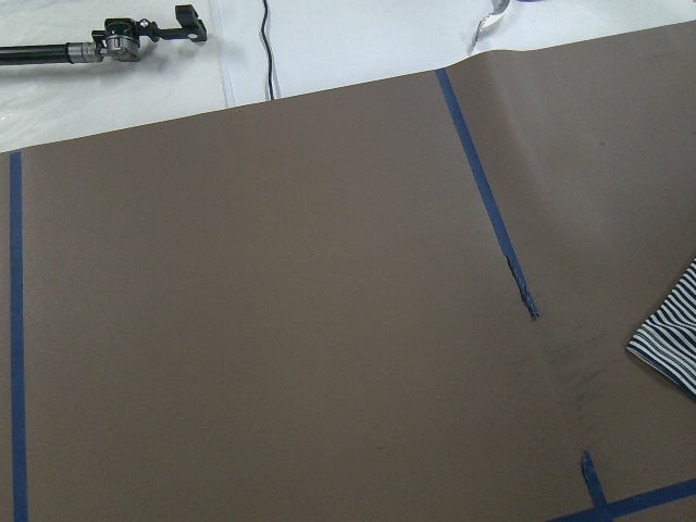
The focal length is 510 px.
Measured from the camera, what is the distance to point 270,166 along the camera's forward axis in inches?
17.80

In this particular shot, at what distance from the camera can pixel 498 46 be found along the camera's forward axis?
62.5 centimetres

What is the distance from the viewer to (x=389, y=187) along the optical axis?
17.56 inches

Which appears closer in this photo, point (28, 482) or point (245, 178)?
point (28, 482)

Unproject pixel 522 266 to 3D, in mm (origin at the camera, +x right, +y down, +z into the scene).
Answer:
(145, 3, 421)

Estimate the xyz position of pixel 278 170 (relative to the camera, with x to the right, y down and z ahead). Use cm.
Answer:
(-6.2, -8.4, 45.1)

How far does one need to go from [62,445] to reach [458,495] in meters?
0.292

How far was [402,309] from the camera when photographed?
40.9 centimetres

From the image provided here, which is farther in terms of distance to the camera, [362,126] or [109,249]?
[362,126]

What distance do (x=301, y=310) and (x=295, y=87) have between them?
31.7cm

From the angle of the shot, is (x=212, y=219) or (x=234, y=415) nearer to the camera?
(x=234, y=415)

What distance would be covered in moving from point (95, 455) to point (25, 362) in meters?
0.094

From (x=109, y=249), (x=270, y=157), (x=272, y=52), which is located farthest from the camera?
(x=272, y=52)

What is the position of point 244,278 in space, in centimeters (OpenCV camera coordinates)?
(-8.6, 1.2, 41.7)

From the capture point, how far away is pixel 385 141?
18.16 inches

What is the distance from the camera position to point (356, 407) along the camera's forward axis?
1.257 feet

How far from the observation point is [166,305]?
0.409m

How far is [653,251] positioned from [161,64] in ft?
1.858

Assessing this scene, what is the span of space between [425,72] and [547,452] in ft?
1.151

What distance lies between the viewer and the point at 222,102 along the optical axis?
1.951 feet

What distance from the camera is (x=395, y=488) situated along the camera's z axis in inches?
14.33

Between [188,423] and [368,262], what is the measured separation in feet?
0.613

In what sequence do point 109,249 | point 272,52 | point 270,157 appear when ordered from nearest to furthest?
1. point 109,249
2. point 270,157
3. point 272,52
